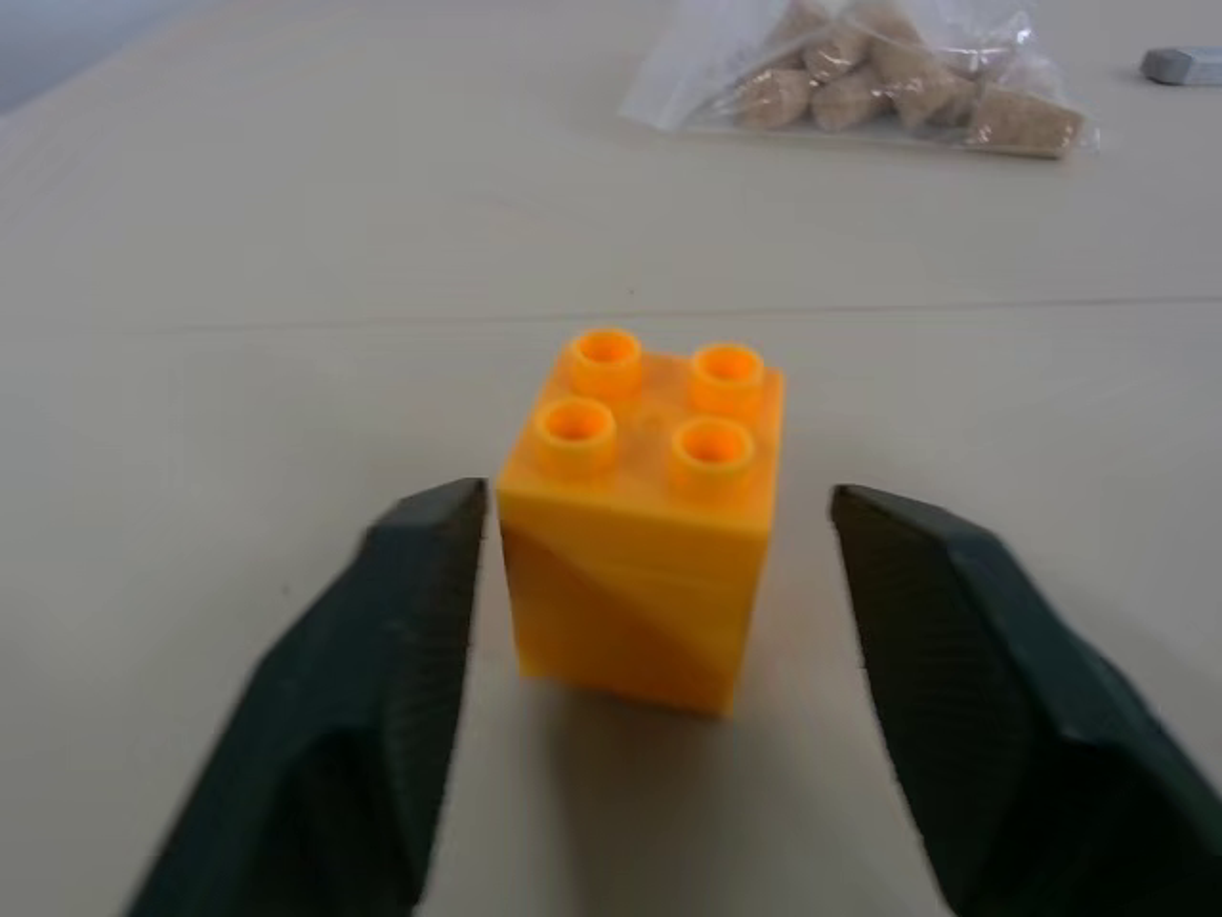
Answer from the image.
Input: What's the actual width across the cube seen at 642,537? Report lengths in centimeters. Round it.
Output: 3
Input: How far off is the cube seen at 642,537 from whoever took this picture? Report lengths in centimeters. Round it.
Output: 9
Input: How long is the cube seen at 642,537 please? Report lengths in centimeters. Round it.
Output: 5
